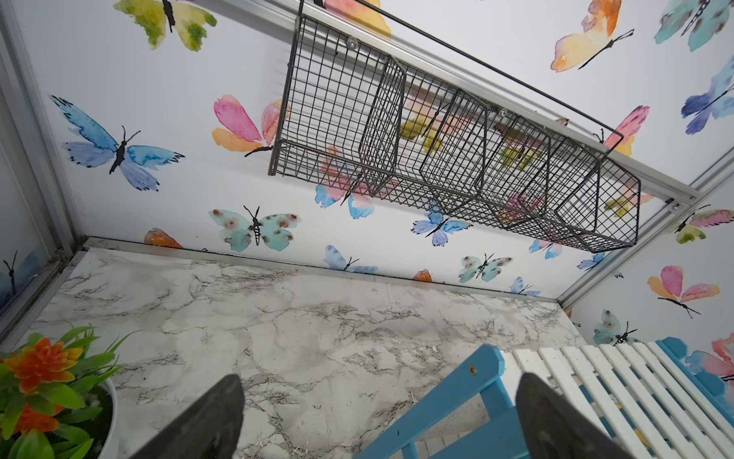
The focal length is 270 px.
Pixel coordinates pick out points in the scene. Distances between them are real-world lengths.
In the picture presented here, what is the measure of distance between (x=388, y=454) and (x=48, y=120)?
562mm

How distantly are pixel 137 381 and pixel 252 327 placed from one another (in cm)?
14.0

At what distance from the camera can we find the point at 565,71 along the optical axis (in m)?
0.41

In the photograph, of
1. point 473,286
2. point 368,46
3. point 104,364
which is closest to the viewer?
point 104,364

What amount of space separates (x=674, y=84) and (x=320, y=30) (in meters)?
0.60

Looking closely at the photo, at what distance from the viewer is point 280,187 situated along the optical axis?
1.537 ft

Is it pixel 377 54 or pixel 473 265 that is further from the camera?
pixel 473 265

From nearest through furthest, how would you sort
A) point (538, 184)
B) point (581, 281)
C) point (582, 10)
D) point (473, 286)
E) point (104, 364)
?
point (104, 364) → point (582, 10) → point (538, 184) → point (473, 286) → point (581, 281)

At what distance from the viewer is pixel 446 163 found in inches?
18.35

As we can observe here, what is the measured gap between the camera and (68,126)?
370 mm

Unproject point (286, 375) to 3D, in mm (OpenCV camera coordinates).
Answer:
(-117, 201, 408)

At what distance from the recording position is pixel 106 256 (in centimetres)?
43.2

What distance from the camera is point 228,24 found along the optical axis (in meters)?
0.33

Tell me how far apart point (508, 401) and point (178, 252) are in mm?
527

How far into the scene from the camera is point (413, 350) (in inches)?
20.59

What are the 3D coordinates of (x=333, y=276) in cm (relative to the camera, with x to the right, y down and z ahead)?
(-6.8, 9.4, 57.9)

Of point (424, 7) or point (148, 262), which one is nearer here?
point (424, 7)

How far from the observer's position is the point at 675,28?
1.312ft

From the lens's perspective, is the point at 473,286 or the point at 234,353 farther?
the point at 473,286

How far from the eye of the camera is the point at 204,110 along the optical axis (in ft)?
1.25

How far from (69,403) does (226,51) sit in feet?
1.15

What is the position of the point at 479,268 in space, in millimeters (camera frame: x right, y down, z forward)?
(289, 95, 695)

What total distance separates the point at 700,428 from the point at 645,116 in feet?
1.58
